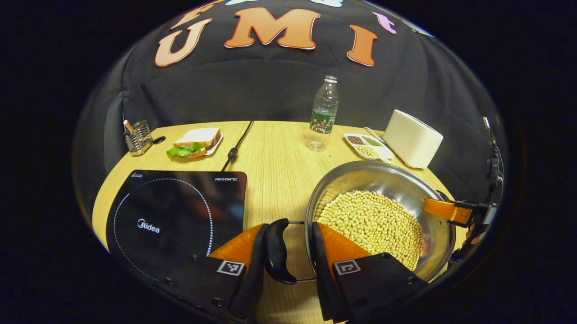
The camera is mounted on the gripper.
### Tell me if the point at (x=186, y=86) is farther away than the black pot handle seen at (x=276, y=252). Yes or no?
Yes.

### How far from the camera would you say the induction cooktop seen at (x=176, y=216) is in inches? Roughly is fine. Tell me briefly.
Close to 5 inches.

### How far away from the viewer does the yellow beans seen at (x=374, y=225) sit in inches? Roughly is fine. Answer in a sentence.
The depth is 8 inches.

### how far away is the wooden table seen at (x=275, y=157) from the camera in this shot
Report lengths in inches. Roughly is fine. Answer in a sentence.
That's 14 inches.

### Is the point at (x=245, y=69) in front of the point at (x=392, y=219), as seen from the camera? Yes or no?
No.

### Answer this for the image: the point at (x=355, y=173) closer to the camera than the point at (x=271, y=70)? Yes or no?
Yes.

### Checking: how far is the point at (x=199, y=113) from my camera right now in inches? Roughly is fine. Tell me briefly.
Close to 21 inches.

